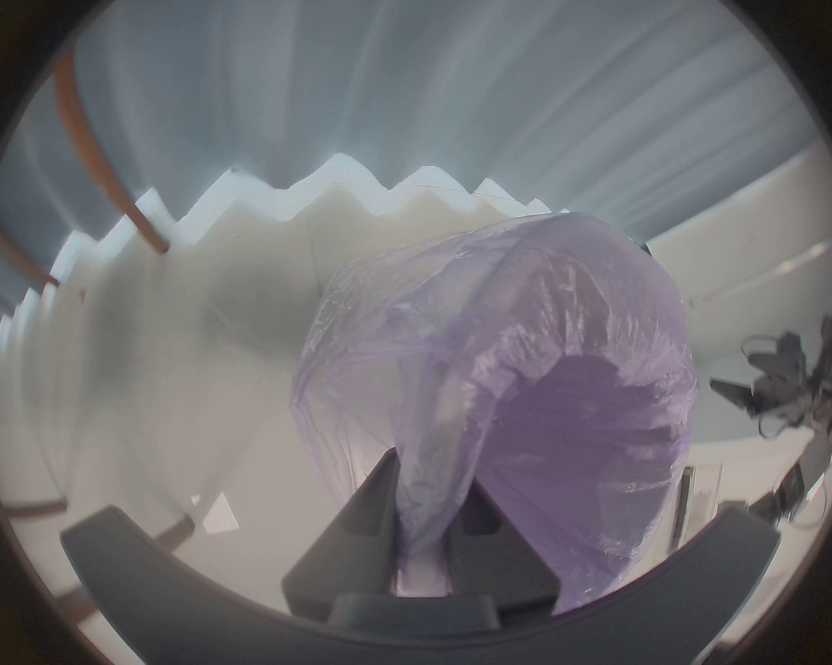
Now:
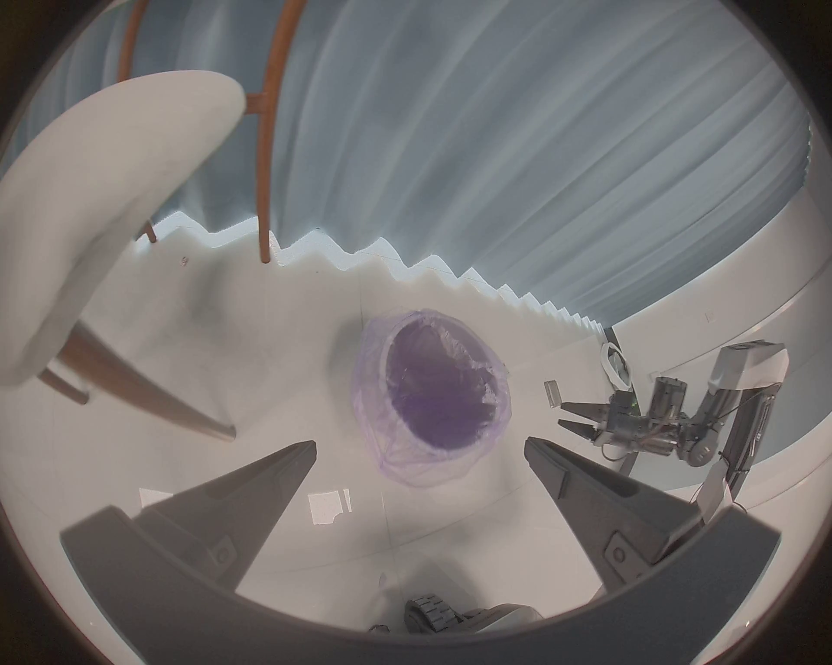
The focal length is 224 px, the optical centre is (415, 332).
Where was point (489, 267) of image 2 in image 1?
[513, 177]
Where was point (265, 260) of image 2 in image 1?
[162, 248]
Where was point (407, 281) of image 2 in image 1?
[393, 213]
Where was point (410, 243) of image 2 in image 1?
[383, 151]
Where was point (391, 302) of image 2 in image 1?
[371, 251]
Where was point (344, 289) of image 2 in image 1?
[287, 250]
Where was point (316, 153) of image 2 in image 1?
out of view
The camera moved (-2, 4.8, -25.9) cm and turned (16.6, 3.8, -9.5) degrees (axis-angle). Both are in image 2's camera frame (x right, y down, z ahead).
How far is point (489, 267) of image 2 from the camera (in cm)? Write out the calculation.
In image 1: (513, 177)
Lens distortion: too large to triangulate
Depth ≈ 89.2 cm
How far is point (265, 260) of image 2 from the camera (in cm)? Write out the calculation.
In image 1: (162, 248)
Lens distortion: too large to triangulate
Depth ≈ 50.4 cm
